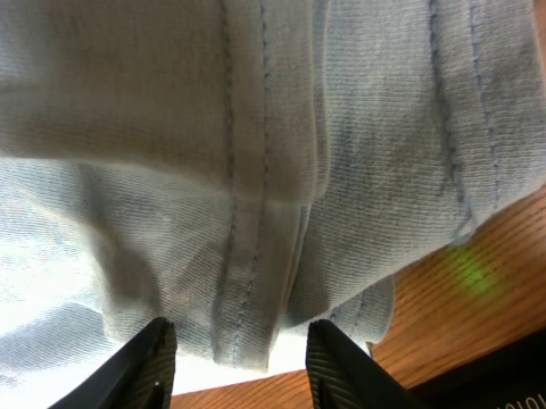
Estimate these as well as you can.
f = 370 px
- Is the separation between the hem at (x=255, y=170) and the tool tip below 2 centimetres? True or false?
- False
